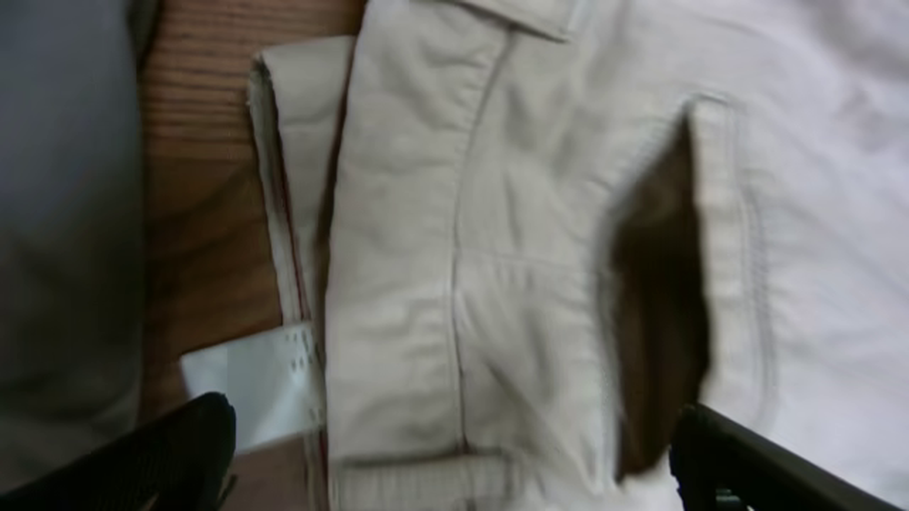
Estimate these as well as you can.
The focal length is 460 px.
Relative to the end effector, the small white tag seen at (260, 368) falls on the left.
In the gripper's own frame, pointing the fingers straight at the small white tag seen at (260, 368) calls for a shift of 6.5cm left and 3.0cm down.
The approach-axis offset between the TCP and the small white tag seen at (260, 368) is 5.1cm.
